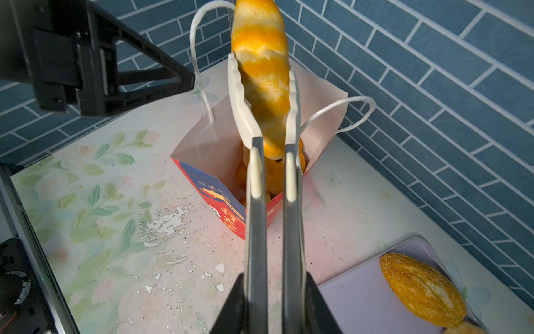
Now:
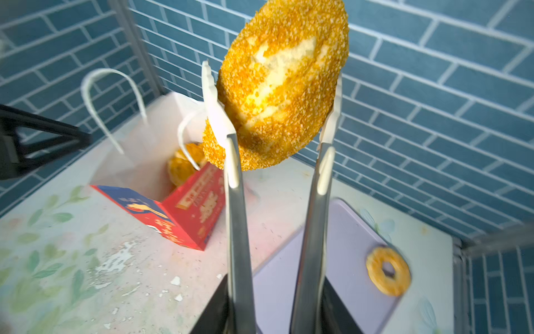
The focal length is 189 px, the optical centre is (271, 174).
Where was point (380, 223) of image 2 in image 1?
[470, 287]
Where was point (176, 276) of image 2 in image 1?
[221, 262]
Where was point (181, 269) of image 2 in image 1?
[228, 257]
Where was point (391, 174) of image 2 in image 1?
[518, 239]
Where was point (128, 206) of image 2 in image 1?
[202, 189]
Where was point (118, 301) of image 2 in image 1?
[161, 267]
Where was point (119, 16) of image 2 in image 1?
out of view
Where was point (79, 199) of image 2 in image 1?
[143, 145]
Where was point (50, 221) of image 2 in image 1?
[115, 160]
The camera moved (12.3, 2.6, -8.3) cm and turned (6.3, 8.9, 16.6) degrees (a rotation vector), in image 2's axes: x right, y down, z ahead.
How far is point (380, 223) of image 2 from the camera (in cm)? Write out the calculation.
Match in image 1: (470, 287)
Lens distortion: small, but non-square pixels can throw off triangulation
Estimated depth ~ 56.6 cm
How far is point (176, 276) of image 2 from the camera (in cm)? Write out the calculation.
Match in image 1: (221, 262)
Lens distortion: small, but non-square pixels can throw off triangulation
Estimated depth ~ 45.2 cm
